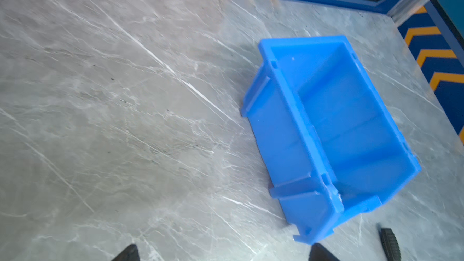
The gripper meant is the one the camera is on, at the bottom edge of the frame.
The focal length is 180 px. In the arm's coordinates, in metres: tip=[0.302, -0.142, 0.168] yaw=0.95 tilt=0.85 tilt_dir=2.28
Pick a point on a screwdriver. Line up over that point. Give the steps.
Screwdriver: pixel (389, 242)
Spot straight below the gripper: (195, 236)
Gap right in the picture ≈ 0.320 m
Gap up in the picture ≈ -0.016 m
Picture right, in the arm's axes = (cos(yaw), sin(yaw)) = (cos(0.95), sin(0.95)) = (0.582, 0.813)
Picture up, in the arm's axes = (-sin(yaw), cos(yaw)) = (-0.813, 0.582)
Move = gap right × picture right + gap up × picture up = 0.320 × (0.582, 0.813) + (-0.016) × (-0.813, 0.582) = (0.199, 0.251) m
Goal = tip + move = (0.302, -0.142) + (0.199, 0.251) = (0.501, 0.109) m
Distance to move = √(0.199² + 0.251²) = 0.320 m
Lined up before the move (within 0.02 m)? 0.320 ≥ 0.02, so no
